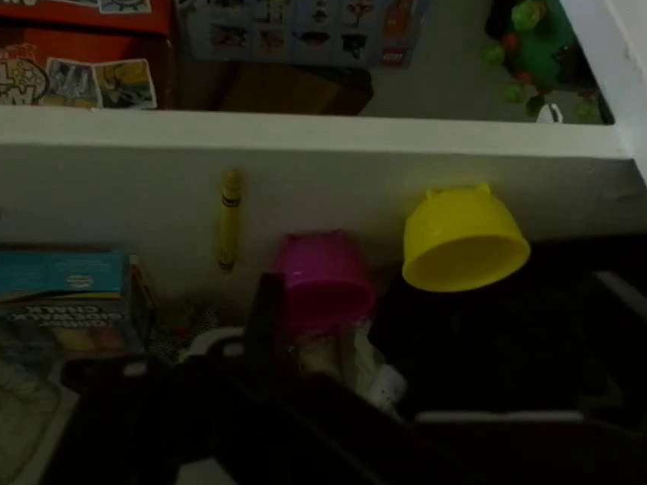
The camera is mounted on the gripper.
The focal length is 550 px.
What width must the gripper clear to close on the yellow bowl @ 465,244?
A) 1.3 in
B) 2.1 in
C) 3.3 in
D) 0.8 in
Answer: B)
